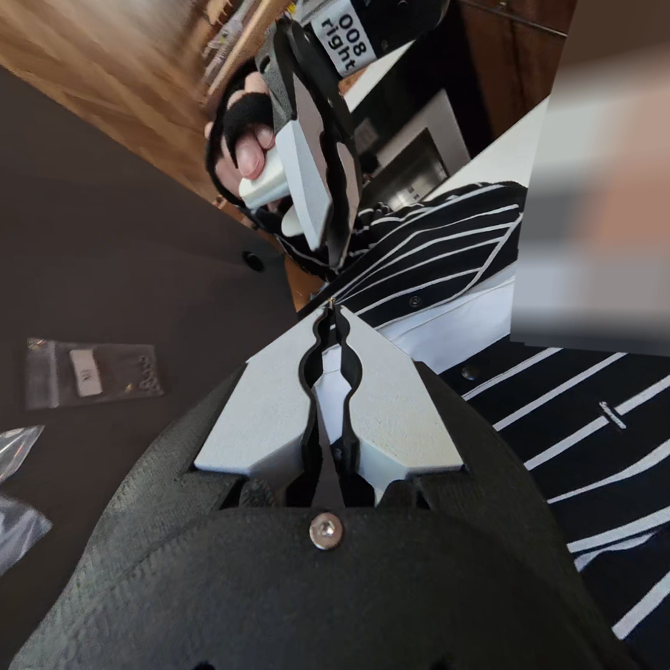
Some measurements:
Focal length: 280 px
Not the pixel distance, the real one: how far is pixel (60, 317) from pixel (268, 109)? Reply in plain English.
Somewhere around 176 mm.
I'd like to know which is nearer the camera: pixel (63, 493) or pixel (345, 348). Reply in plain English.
Pixel (345, 348), it seems.
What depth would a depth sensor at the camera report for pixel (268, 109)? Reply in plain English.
Approximately 166 mm.
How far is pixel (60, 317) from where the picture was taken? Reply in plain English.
I'd estimate 171 mm.
